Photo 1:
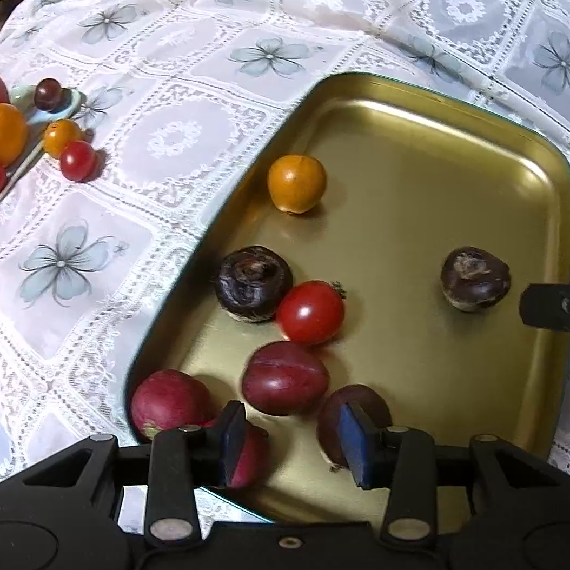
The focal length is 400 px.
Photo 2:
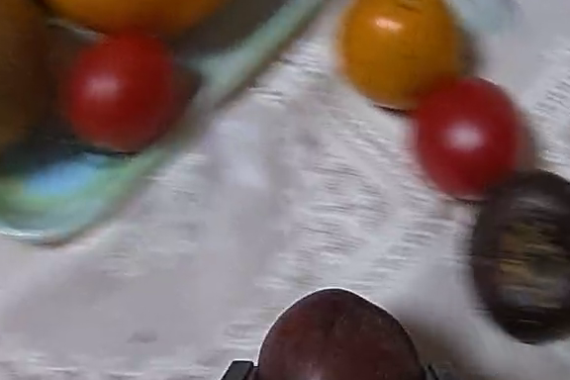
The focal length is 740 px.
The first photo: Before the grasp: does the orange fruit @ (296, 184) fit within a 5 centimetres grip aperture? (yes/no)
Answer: yes
